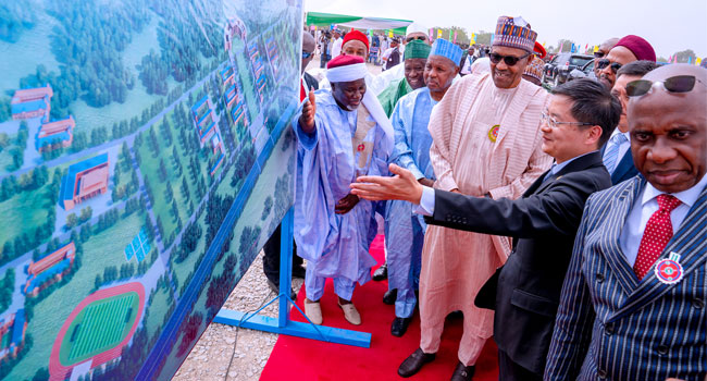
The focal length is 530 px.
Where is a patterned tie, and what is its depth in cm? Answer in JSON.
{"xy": [655, 235], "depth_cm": 120.0}
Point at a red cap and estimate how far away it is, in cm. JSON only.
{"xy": [637, 47], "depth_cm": 243.3}
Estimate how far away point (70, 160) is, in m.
0.95
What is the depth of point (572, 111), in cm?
152.7
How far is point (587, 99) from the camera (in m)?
1.52
